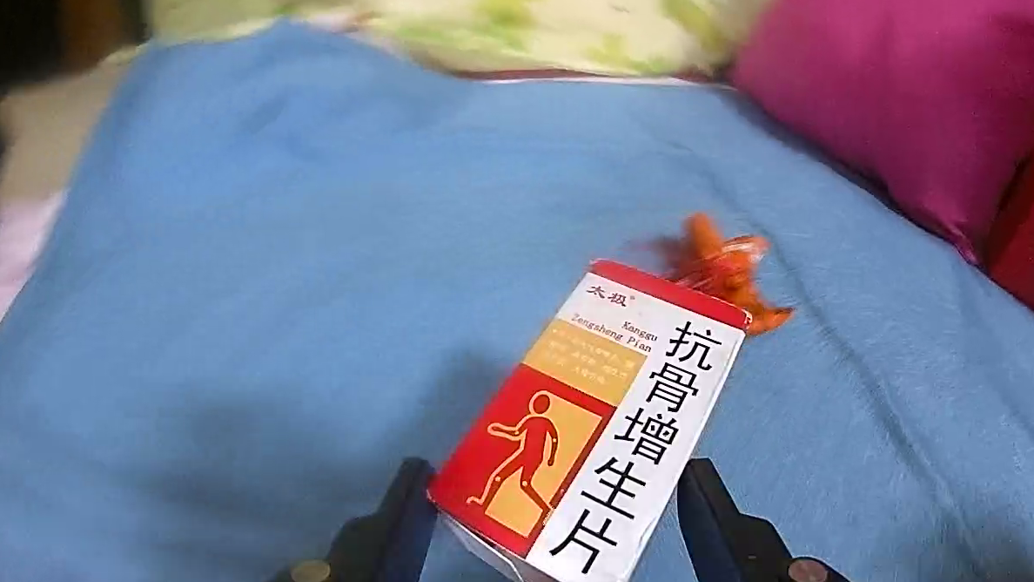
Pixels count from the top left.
[request] If the robot picked up the magenta cushion at pixel (920, 58) and set it down at the medicine box at pixel (598, 433), would the object move farther from the camera or closer to the camera?
a) closer
b) farther
[reply] a
[request] Fingers open to 100 millimetres. Is the medicine box at pixel (598, 433) too wide for them?
a) Yes
b) No
[reply] b
[request] To get the magenta cushion at pixel (920, 58) to the horizontal middle of the wrist-camera image, which way does it need to be moved sideways?
a) right
b) left
[reply] b
[request] Using the medicine box at pixel (598, 433) as the origin, is the magenta cushion at pixel (920, 58) up or down along the image's vertical axis?
a) up
b) down
[reply] a
[request] Which horizontal direction in the frame leads the orange wrapper at pixel (728, 272) to the magenta cushion at pixel (920, 58)?
a) right
b) left
[reply] a
